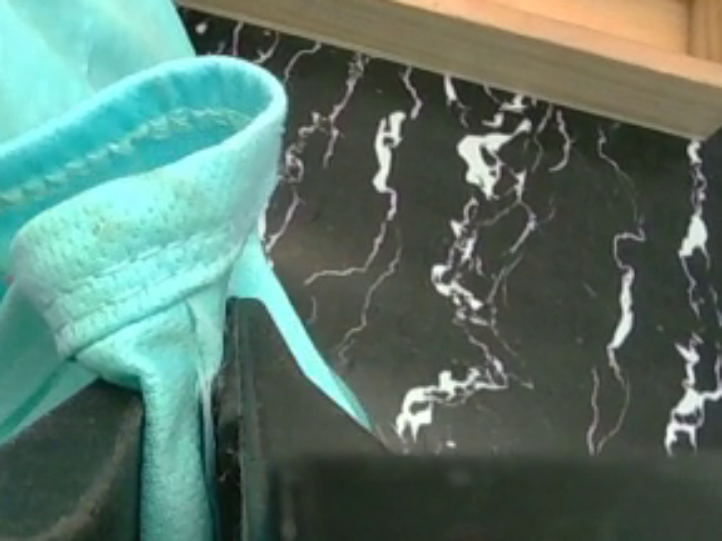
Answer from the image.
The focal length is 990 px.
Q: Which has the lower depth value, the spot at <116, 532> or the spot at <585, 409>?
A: spot at <116, 532>
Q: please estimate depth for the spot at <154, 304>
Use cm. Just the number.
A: 10.7
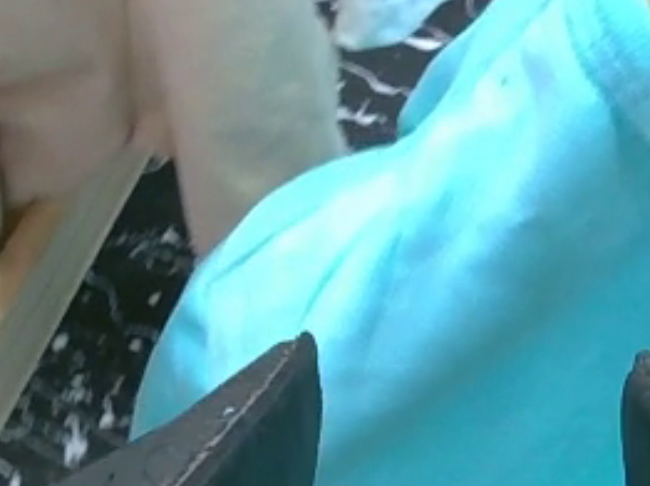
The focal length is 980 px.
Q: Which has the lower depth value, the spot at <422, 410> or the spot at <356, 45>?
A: spot at <422, 410>
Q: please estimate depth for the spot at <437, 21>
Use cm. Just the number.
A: 60.5
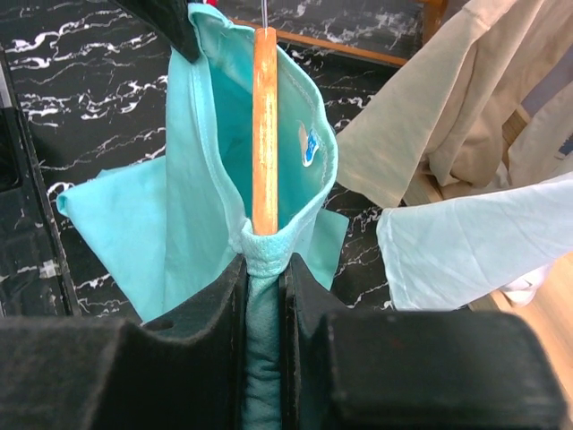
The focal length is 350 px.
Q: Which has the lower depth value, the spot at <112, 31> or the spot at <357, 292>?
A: spot at <357, 292>
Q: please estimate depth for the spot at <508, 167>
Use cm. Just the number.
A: 51.8
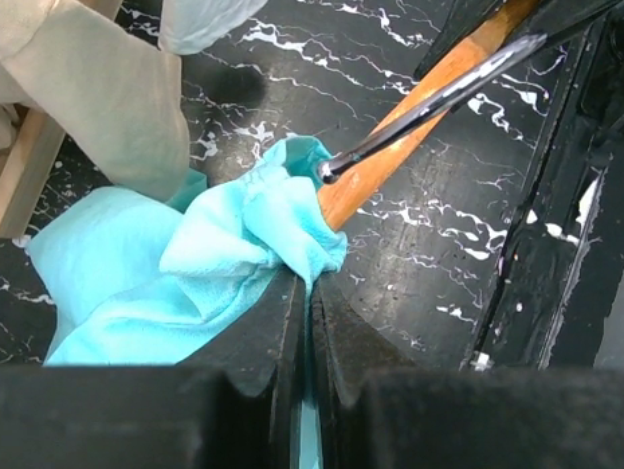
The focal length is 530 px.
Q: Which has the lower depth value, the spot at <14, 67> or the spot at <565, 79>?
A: spot at <14, 67>
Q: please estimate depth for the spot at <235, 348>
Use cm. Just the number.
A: 8.6
